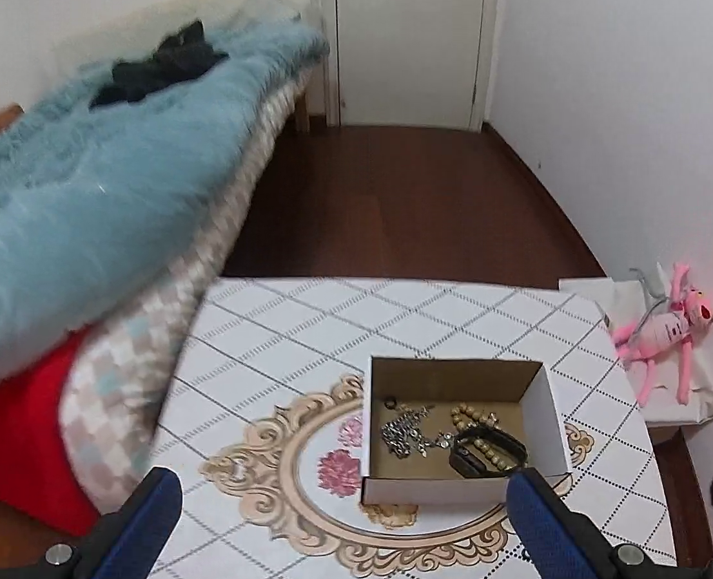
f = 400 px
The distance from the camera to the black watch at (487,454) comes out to 0.34m.
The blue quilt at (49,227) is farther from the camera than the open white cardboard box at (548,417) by 0.05m.
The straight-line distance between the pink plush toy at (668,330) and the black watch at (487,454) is 0.69m.
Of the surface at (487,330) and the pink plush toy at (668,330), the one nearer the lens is the surface at (487,330).
